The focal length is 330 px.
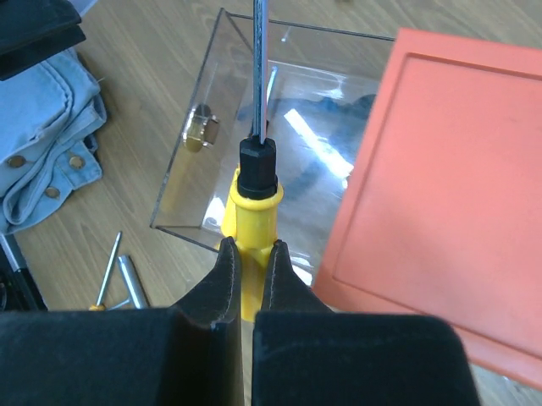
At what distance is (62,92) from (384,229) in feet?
1.35

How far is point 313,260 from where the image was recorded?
337 mm

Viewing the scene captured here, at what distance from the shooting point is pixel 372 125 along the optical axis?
18.7 cm

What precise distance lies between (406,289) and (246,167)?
0.12 m

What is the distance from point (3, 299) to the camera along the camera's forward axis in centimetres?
43.0

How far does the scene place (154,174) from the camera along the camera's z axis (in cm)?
39.6

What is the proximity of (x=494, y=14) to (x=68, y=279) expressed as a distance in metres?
0.55

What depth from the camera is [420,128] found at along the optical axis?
18.0cm

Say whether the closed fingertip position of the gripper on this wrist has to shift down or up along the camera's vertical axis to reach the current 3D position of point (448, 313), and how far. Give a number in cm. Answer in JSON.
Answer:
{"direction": "down", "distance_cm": 3.7}

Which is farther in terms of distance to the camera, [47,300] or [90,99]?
[47,300]

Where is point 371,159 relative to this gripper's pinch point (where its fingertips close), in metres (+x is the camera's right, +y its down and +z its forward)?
(0.061, -0.045, 0.037)

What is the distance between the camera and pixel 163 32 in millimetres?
407

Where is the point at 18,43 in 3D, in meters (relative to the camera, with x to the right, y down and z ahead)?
(-0.155, -0.098, 0.199)

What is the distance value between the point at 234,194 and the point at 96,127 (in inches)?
13.59

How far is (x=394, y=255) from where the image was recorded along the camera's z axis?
18.0 cm

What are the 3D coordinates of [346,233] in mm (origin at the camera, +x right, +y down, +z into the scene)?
(41, 16, 187)

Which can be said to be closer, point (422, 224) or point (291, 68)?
point (422, 224)

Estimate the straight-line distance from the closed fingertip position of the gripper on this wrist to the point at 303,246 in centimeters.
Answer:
19.6

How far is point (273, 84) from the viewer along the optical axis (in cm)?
36.1

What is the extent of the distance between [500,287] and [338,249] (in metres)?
0.08

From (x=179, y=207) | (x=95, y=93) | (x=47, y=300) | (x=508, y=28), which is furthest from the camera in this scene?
(x=47, y=300)

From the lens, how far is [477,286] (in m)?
0.17

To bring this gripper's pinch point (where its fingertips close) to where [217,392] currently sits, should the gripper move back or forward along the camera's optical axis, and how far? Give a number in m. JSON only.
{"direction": "back", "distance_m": 0.090}

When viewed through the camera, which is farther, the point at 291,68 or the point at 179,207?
the point at 291,68

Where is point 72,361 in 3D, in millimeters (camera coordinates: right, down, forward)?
(-19, 15, 31)

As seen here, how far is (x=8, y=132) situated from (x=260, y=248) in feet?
1.57

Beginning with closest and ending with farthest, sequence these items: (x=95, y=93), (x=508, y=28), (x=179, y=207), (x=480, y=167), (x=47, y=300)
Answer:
(x=480, y=167) < (x=179, y=207) < (x=508, y=28) < (x=95, y=93) < (x=47, y=300)
